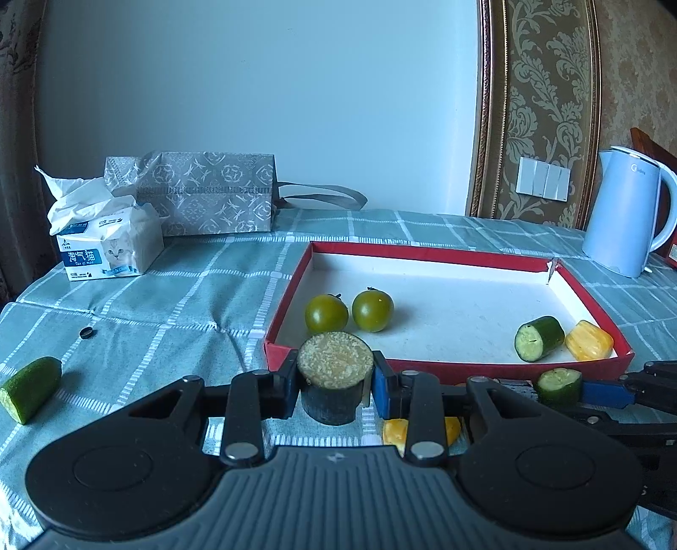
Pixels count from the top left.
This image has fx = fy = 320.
Depth-wise, how much farther is the spot at pixel <533, 129> than the spot at pixel <334, 409>?
Answer: 45.2cm
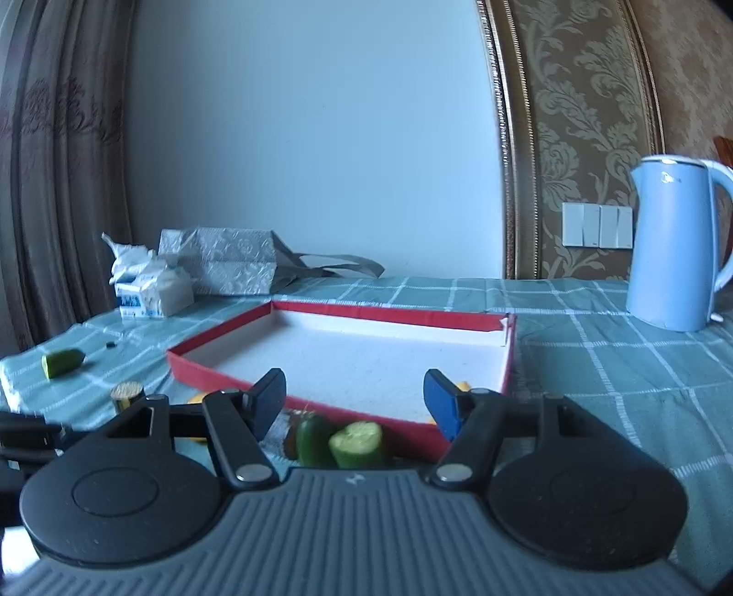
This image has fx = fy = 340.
Depth-wise, how much farther is the spot at pixel <249, 241> than the spot at pixel <318, 346>?
Answer: 20.6cm
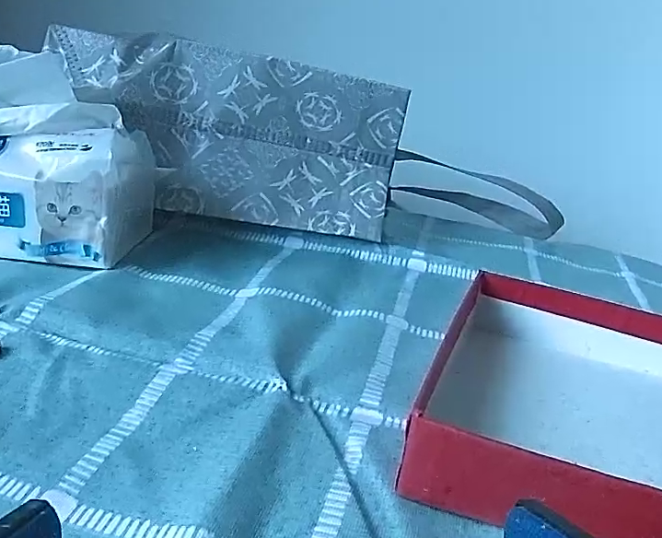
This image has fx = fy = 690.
Depth-wise, how much farther is the spot at pixel <181, 51> than the spot at pixel <501, 505>?
Answer: 27.1cm
